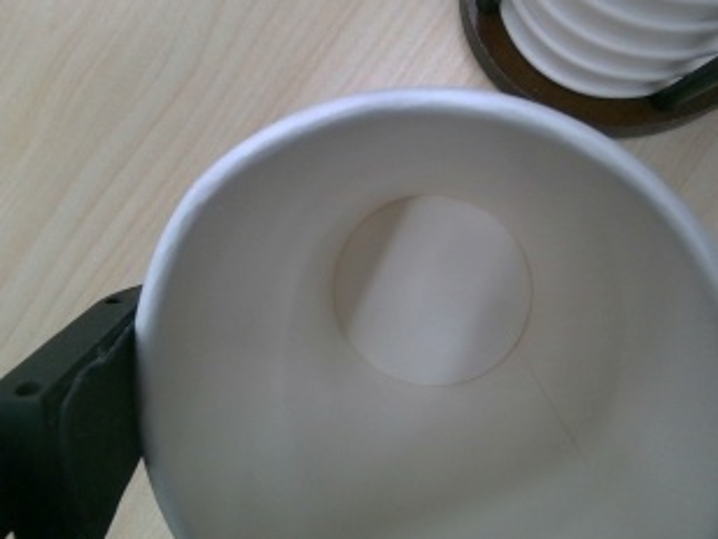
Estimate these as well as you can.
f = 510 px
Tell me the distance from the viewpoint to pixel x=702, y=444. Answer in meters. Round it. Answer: ~0.06 m
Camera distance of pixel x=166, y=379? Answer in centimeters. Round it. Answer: ~7 cm
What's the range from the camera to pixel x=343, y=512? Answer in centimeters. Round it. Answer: ~9 cm
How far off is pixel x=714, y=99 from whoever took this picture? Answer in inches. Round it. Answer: ~6 in
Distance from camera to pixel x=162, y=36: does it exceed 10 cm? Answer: yes
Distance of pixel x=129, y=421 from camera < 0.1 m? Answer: yes
